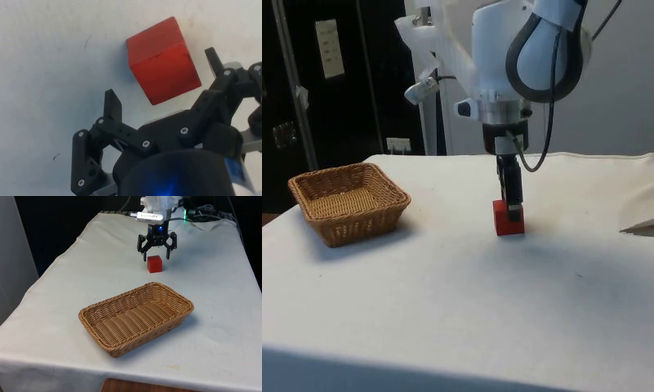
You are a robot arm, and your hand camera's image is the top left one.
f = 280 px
Taking its longest dimension, the cube seen at (163, 59) measures about 2.7 inches.
In this image, the depth of the cube seen at (163, 59) is roughly 8.8 inches.
A grasp on the cube seen at (163, 59) requires a jaw opening of about 1.9 inches.
